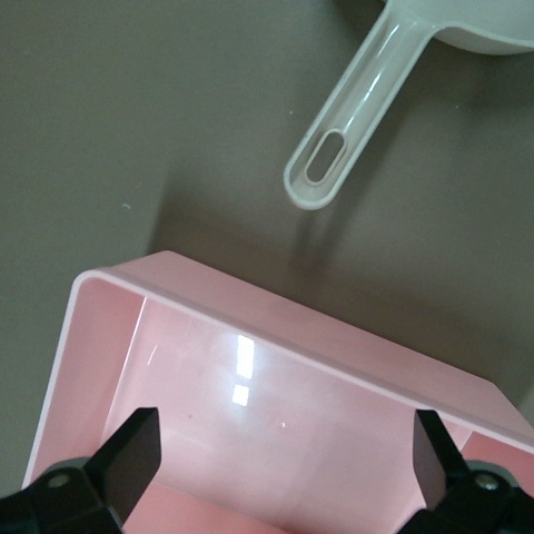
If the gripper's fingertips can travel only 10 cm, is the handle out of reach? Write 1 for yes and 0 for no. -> 1
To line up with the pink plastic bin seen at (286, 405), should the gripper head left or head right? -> left
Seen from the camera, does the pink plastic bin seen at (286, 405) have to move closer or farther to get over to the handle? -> closer
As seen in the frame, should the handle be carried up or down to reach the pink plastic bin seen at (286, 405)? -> down
